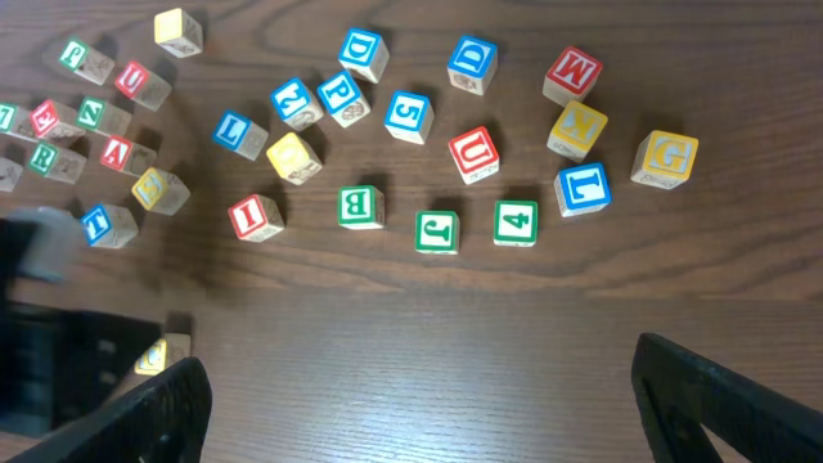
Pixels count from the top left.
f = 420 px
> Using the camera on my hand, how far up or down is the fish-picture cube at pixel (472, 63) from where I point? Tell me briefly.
Offset is 5.4 cm up.
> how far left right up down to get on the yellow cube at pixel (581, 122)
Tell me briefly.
The move is 12.4 cm to the right and 1.7 cm up.
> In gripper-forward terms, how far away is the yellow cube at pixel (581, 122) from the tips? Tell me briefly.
Still 23.4 cm.
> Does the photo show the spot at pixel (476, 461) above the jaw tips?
No.
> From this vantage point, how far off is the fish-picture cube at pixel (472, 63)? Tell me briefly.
Around 32.3 cm.
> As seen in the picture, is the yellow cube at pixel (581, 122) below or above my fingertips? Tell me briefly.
In the picture, the yellow cube at pixel (581, 122) is above the fingertips.
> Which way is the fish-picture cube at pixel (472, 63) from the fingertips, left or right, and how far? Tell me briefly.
Probably 4.9 cm to the right.
